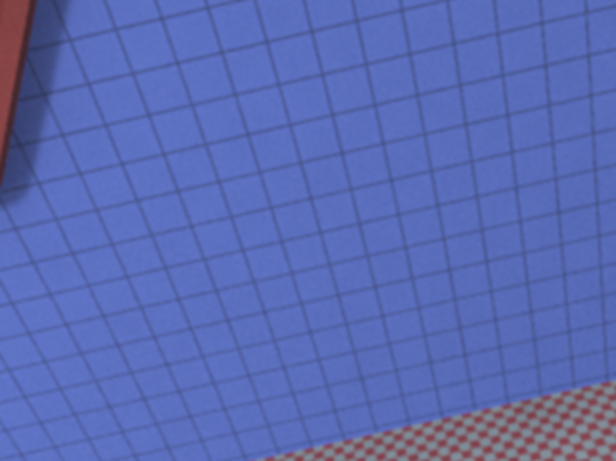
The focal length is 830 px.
In this image, is the spot at pixel <605, 143> over 900 millimetres away from the camera? Answer: no
So how far away from us is the spot at pixel <311, 299> in this picture? Tell me briefly. Answer: The distance from the camera to the spot at pixel <311, 299> is 393 millimetres.
Give the depth of the spot at pixel <345, 73> relative to the camera. Tell me briefly. Answer: Seen from the camera, the spot at pixel <345, 73> lies at a depth of 336 millimetres.
From the camera's point of view, is the spot at pixel <595, 290> more than 720 millimetres away? Answer: no
Compute the depth of the spot at pixel <216, 262> in camera coordinates. Tell me briefly. Answer: The range from the camera to the spot at pixel <216, 262> is 380 millimetres.
